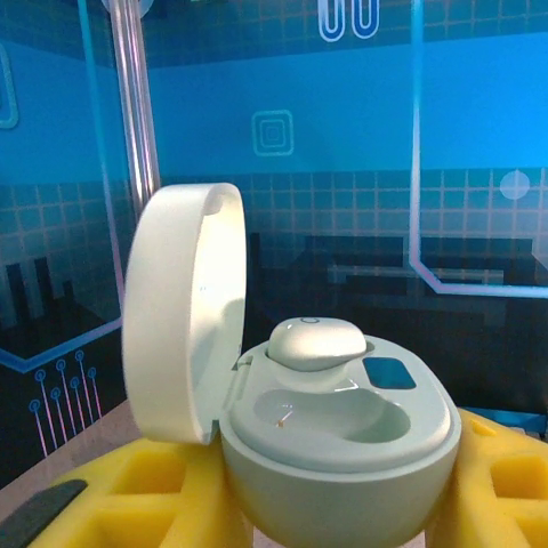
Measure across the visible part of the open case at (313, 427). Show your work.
Real size ≈ 5.7 cm
Edge pixels: (130, 257), (422, 528)
Size in pixels = √((422 - 130)² + (528 - 257)²) = 398 px
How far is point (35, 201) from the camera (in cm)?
64.1
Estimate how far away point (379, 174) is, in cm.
73.4
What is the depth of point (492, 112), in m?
0.670
